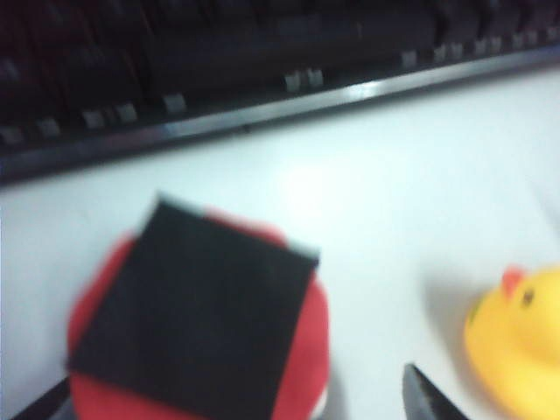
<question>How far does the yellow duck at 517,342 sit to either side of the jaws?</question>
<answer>From here, 7.5 cm to the right.</answer>
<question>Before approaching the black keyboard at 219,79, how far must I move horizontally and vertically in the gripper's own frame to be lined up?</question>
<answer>It's 1.4 cm to the left and 5.3 cm up.</answer>
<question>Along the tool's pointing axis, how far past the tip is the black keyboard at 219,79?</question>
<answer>7.2 cm from the fingertips.</answer>
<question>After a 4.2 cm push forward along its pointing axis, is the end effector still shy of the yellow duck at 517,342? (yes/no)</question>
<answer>no</answer>
